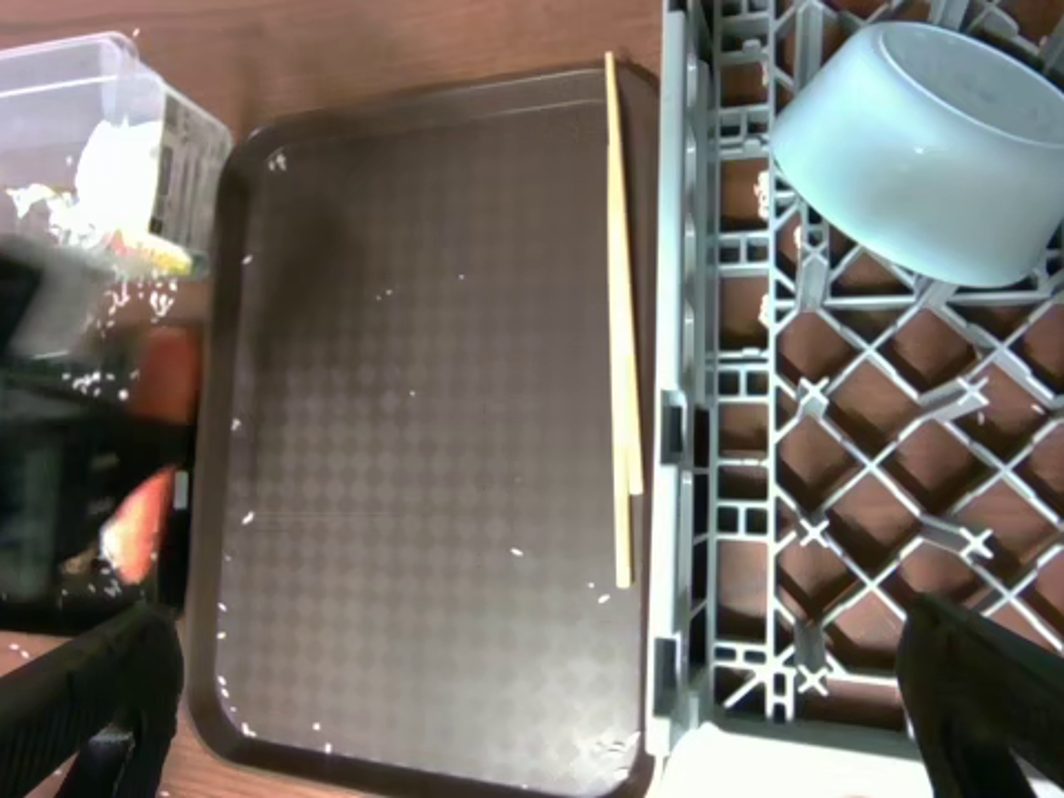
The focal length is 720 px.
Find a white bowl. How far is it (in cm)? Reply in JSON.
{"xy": [932, 145], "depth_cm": 24.0}
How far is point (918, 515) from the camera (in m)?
0.32
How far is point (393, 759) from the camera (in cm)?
40.7
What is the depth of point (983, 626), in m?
0.08
